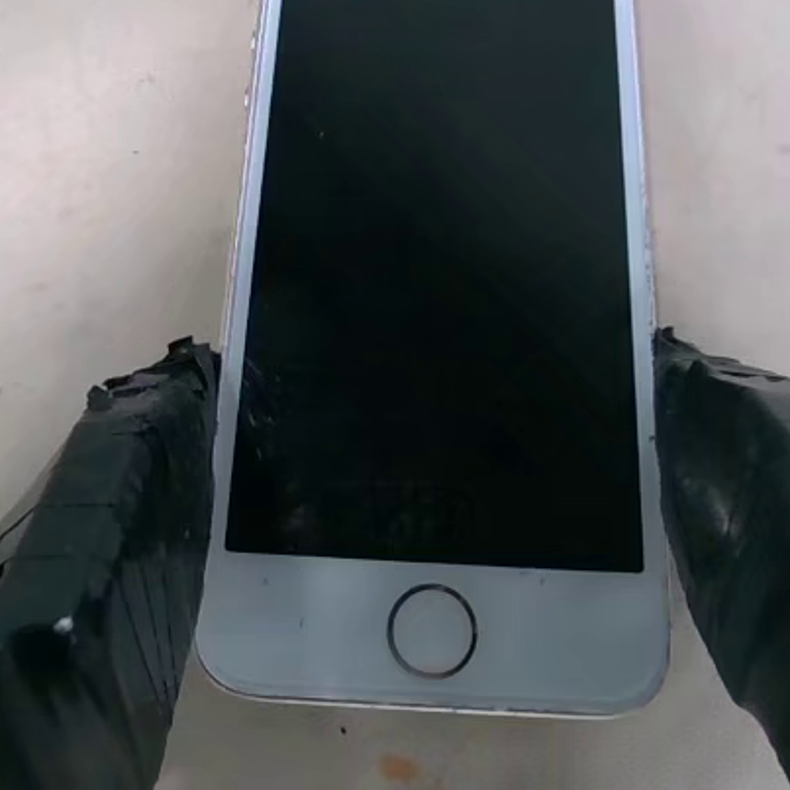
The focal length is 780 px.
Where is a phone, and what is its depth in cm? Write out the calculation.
Location: (442, 283)
Edge pixels: (228, 285), (652, 306)
Span in pixels = sqrt((652 - 228)^2 + (306 - 285)^2) = 425 px
Real span: about 5.5 cm
Depth = focal length * real span / span in pixels = 780 * 5.5 / 425 = 10.1 cm
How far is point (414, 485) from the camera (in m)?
0.092
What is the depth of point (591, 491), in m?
0.091
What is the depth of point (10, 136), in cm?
11.5
